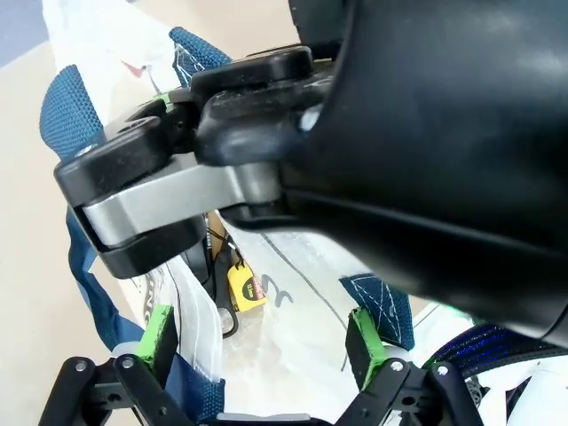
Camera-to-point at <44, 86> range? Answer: roughly 284 millimeters
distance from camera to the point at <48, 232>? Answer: roughly 304 millimeters
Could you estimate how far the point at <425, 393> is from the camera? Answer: roughly 85 millimeters
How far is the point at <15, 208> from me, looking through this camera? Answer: roughly 286 millimeters
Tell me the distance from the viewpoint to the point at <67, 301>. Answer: roughly 317 millimeters
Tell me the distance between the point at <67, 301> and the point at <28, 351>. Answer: roughly 106 millimeters
